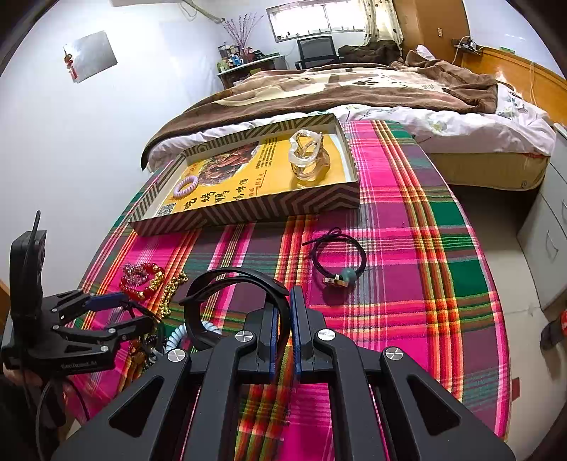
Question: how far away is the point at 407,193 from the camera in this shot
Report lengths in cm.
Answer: 21.8

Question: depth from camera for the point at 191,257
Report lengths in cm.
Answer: 23.9

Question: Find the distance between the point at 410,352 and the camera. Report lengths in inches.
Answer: 4.7

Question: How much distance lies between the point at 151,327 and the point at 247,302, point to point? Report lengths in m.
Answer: 0.103

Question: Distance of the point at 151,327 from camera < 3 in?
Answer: no

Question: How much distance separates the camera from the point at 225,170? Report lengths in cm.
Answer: 35.2

